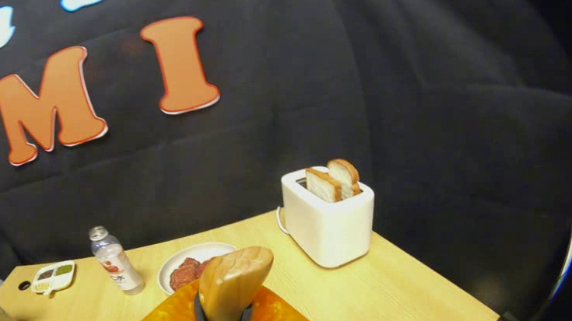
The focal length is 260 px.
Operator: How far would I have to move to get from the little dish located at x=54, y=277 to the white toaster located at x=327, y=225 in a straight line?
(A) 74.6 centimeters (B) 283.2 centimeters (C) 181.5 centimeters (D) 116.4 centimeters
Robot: (A)
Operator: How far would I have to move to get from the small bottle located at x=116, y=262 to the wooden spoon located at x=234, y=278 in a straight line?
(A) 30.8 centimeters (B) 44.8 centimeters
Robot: (B)
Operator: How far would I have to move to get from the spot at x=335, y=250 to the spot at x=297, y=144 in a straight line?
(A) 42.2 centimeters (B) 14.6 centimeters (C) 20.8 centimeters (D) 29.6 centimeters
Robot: (A)
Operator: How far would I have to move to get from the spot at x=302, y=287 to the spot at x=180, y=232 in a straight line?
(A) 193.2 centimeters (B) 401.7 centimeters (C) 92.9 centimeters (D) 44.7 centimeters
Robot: (D)
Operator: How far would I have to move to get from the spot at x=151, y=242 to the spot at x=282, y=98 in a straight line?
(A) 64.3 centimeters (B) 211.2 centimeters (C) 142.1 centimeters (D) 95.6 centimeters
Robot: (A)
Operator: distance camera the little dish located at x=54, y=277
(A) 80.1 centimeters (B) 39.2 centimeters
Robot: (B)
